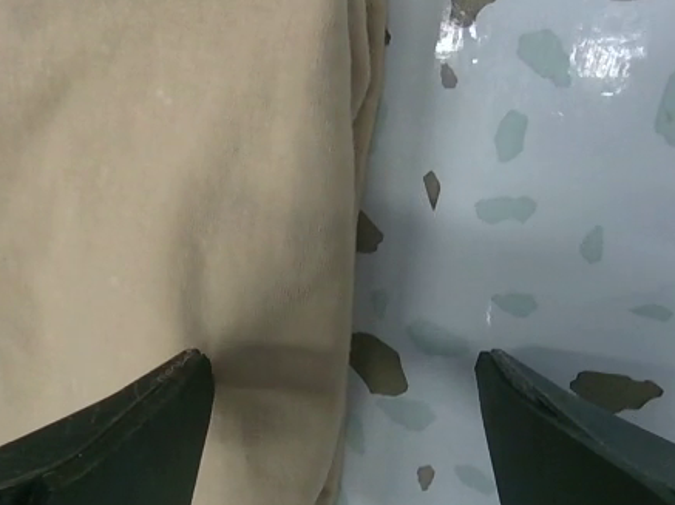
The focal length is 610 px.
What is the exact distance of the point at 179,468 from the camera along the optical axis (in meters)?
0.121

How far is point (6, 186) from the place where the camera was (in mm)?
192

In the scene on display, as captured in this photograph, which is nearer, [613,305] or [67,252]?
[613,305]

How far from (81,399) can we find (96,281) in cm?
4.9

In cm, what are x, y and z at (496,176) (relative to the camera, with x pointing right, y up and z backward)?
(3.7, 1.8, -14.3)

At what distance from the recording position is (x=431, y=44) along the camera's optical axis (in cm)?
14.3

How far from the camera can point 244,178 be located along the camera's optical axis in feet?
0.488

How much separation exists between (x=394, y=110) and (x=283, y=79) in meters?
0.029

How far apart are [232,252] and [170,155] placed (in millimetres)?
31

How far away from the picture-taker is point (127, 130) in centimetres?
16.6

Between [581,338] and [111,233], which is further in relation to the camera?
[111,233]

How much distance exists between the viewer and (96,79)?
0.546 ft

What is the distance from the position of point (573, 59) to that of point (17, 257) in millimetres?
173

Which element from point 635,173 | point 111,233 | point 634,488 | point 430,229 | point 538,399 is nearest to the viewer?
point 634,488

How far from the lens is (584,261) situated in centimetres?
13.7

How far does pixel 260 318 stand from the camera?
15.4 cm

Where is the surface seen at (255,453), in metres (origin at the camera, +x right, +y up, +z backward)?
(-0.023, -0.056, -0.167)

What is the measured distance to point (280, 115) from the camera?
0.141m

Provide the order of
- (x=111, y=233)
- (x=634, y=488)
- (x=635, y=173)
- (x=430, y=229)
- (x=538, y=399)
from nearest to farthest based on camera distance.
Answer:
(x=634, y=488) < (x=538, y=399) < (x=635, y=173) < (x=430, y=229) < (x=111, y=233)

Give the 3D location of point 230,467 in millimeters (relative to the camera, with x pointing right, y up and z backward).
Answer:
(-31, -62, -173)

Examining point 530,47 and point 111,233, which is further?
point 111,233

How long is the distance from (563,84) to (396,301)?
67mm

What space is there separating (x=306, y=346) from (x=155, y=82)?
77 millimetres
